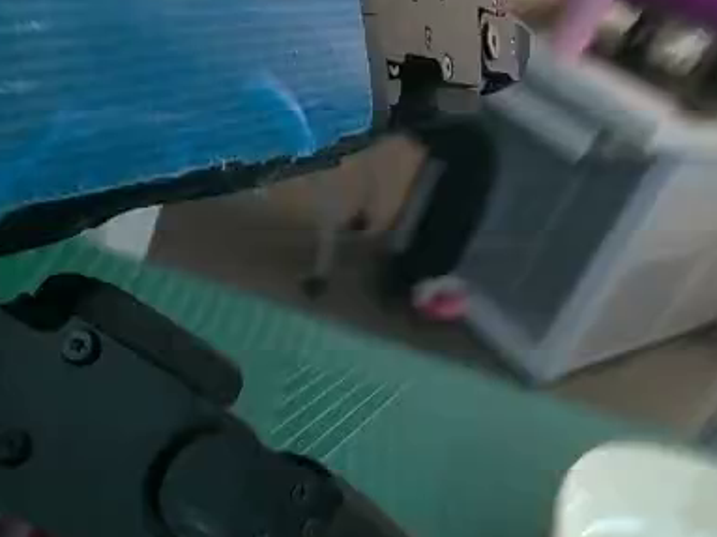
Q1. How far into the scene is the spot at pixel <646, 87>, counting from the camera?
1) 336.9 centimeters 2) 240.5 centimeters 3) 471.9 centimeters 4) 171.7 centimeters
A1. 4)

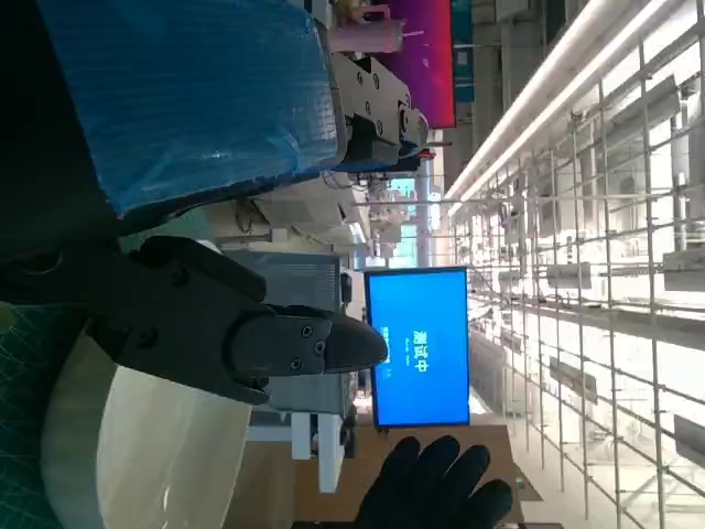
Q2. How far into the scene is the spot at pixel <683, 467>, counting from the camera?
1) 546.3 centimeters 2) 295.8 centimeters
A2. 2)

